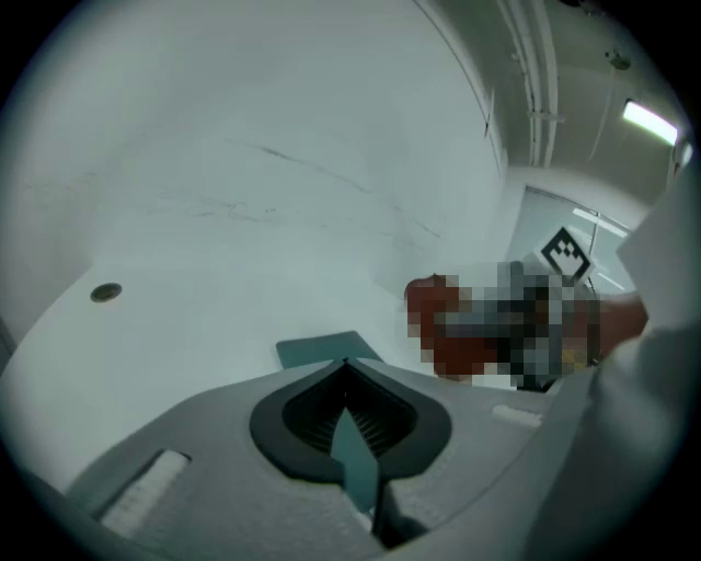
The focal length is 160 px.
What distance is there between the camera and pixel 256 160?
29.6 centimetres

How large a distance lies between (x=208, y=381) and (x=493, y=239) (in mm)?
2784

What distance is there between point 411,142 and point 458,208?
0.650 meters

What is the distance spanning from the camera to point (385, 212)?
1.900 ft

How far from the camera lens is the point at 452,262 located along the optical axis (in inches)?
47.41

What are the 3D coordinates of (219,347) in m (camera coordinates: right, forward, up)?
(-0.178, 0.184, -0.096)

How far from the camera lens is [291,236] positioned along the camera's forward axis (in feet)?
1.378

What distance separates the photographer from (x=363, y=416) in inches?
3.18

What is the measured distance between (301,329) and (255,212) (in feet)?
0.945

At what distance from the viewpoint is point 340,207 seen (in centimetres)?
46.9

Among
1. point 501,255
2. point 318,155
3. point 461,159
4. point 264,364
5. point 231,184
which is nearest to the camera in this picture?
point 264,364

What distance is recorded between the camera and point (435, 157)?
2.036ft

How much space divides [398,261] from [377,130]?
526 millimetres

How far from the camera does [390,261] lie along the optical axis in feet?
2.324

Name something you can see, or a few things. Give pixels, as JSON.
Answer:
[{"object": "small dark round disc", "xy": [106, 290]}]

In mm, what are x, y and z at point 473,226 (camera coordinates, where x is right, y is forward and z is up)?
(1120, 1251, 472)

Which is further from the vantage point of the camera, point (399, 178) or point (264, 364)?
point (399, 178)

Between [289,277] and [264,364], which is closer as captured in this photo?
[264,364]
